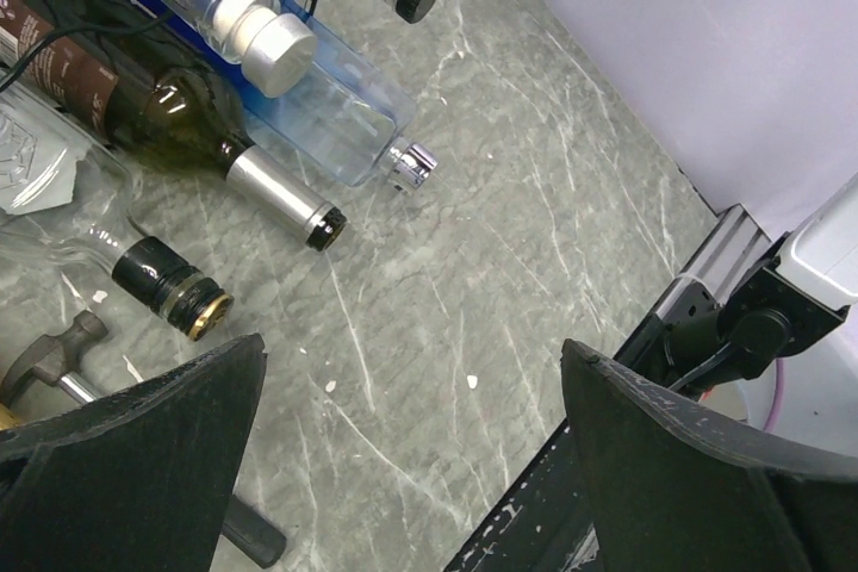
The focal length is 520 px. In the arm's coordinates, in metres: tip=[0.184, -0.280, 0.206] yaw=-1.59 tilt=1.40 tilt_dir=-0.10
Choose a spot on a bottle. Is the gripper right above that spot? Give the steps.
Bottle: pixel (28, 184)
Where the gripper would land: (271, 455)
Error right in the picture ≈ -0.136 m
Error up in the picture ≈ 0.086 m
Picture right, in the arm's axes = (cos(yaw), sin(yaw)) = (cos(-1.59), sin(-1.59)) = (-0.019, -1.000)
Picture up, in the arm's axes = (-sin(yaw), cos(yaw)) = (1.000, -0.019)
Move = error right * picture right + error up * picture up = -0.136 * (-0.019, -1.000) + 0.086 * (1.000, -0.019) = (0.089, 0.134) m
New position = tip + move = (0.184, -0.280) + (0.089, 0.134) = (0.273, -0.146) m
Distance to move = sqrt(0.089^2 + 0.134^2) = 0.161 m
Lined up (within 0.02 m)? 0.161 >= 0.02, so no
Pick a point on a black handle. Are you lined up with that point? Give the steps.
Black handle: pixel (256, 536)
Where the gripper would land: (271, 455)
Error right in the picture ≈ -0.003 m
Error up in the picture ≈ -0.043 m
Picture right, in the arm's axes = (cos(yaw), sin(yaw)) = (cos(-1.59), sin(-1.59)) = (-0.019, -1.000)
Picture up, in the arm's axes = (-sin(yaw), cos(yaw)) = (1.000, -0.019)
Move = error right * picture right + error up * picture up = -0.003 * (-0.019, -1.000) + (-0.043) * (1.000, -0.019) = (-0.043, 0.004) m
New position = tip + move = (0.184, -0.280) + (-0.043, 0.004) = (0.141, -0.276) m
Distance to move = sqrt((-0.043)^2 + 0.004^2) = 0.043 m
Lined up (within 0.02 m)? 0.043 >= 0.02, so no
